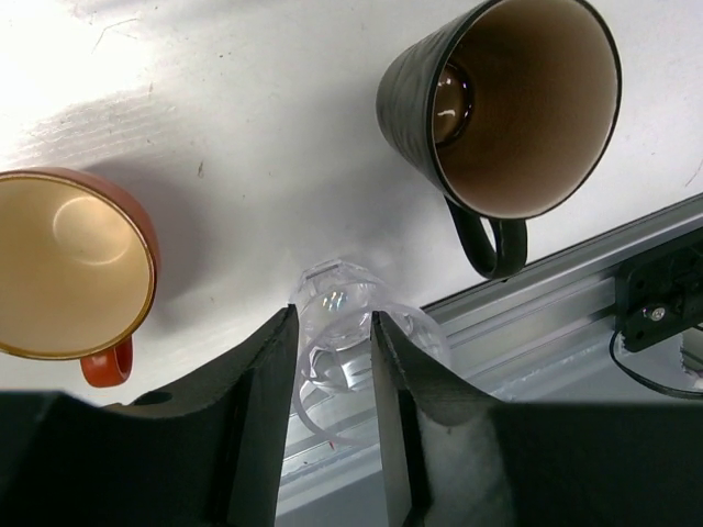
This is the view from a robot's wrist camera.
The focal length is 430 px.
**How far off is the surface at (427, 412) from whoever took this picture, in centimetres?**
6.2 centimetres

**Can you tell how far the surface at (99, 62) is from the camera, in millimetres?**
164 millimetres

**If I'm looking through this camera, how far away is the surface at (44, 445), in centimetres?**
3.5 centimetres

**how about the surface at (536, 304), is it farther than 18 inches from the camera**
no

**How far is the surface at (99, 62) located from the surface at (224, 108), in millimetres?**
48 millimetres

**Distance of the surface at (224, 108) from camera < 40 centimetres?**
yes

